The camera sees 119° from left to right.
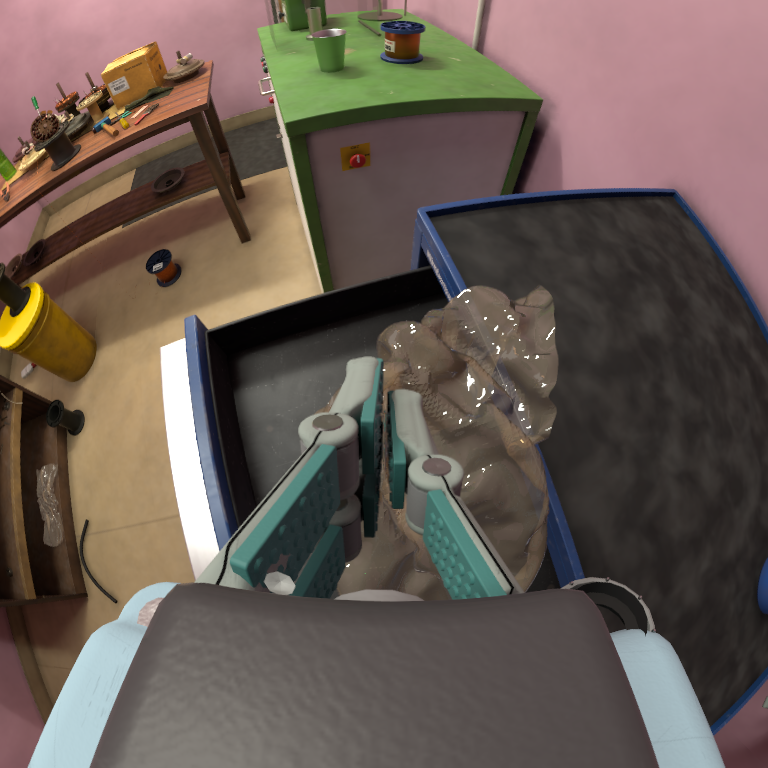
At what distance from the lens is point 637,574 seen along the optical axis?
0.777 feet

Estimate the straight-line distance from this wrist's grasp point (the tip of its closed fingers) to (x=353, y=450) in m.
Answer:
0.043

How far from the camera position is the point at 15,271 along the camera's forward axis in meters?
1.162

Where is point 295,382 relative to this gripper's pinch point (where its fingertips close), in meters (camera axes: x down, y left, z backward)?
(-0.019, 0.101, -0.282)

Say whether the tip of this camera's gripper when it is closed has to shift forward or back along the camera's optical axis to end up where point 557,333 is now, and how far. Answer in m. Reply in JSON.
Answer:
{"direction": "forward", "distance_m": 0.184}

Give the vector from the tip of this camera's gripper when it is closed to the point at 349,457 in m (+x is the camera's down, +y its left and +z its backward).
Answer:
(0.001, 0.009, 0.043)

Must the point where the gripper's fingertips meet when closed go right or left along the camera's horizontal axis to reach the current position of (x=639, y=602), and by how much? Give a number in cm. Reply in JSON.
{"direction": "right", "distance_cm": 3.6}

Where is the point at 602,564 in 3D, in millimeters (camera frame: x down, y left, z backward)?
(149, -180, -243)

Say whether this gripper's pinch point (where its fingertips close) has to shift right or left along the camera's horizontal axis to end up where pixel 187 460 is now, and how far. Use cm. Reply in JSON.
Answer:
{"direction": "left", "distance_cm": 18.2}

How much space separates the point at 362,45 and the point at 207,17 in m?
1.601

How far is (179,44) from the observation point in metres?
1.250

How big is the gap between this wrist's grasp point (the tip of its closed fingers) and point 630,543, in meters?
0.269

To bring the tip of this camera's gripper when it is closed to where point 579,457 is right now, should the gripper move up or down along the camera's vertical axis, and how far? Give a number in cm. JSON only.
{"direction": "down", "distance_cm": 4.5}

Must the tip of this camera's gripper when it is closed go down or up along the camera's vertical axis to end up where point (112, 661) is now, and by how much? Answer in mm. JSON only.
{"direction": "down", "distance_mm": 17}

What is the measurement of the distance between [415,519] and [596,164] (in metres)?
0.791

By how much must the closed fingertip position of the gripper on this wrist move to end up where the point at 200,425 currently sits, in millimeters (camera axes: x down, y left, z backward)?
(22, 171, -183)

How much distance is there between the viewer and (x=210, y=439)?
31.1cm

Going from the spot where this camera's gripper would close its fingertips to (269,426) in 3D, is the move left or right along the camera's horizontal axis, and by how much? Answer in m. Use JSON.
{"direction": "left", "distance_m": 0.127}

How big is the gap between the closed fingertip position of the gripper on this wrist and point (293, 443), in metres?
0.279

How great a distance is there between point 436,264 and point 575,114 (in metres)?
0.587
